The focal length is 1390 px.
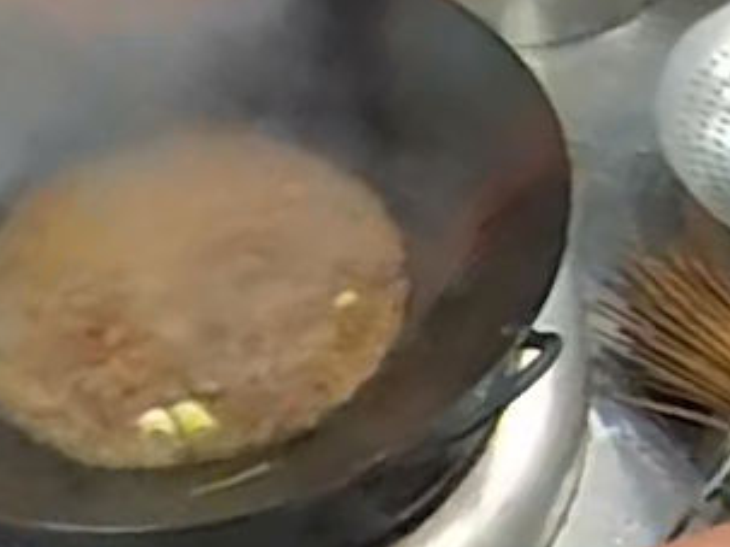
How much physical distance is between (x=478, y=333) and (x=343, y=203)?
145 mm

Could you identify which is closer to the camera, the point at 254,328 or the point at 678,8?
the point at 254,328

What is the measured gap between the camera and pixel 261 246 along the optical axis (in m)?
0.83

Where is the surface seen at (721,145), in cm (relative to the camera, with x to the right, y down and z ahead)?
(26.1, -9.4, 100.1)

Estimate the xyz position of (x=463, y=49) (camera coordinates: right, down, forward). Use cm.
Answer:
(6.0, -13.4, 83.3)

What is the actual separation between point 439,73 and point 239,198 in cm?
14.1

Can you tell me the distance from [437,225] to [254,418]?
143mm

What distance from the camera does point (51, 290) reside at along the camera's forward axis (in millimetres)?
806

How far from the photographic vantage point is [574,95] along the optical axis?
111.2 cm

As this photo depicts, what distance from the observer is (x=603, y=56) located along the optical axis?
1.15 metres

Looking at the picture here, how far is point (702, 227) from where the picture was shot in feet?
3.25

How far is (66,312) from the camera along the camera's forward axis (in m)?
0.80

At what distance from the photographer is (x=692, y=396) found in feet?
2.88

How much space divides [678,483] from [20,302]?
416mm

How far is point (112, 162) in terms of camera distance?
0.85 metres

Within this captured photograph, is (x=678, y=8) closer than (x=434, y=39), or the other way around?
(x=434, y=39)

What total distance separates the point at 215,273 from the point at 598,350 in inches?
10.80

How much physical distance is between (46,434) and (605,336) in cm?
37.7

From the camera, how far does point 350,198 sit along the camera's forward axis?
2.768 feet

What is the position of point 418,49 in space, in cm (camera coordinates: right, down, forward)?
(3.3, -13.6, 84.6)
